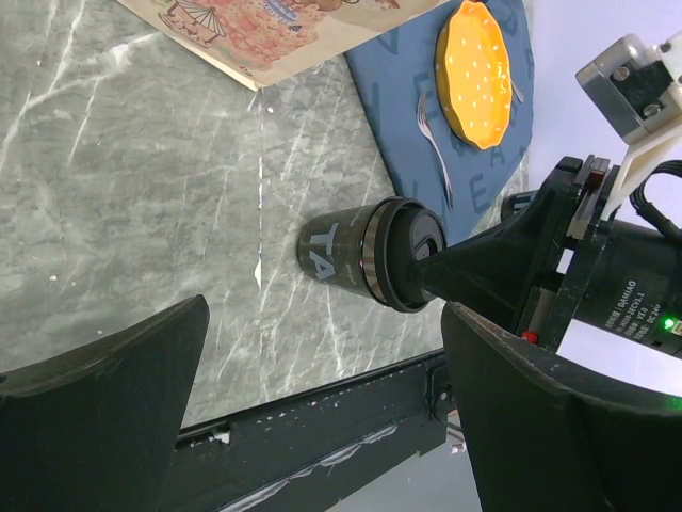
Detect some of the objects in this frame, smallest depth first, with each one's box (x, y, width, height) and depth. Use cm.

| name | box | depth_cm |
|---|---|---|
| brown paper bag | [118, 0, 330, 90] | 27.4 |
| black travel mug | [297, 197, 149, 116] | 30.5 |
| blue placemat | [346, 0, 188, 245] | 45.7 |
| silver fork | [417, 93, 36, 117] | 51.0 |
| yellow plate | [436, 0, 77, 149] | 58.9 |

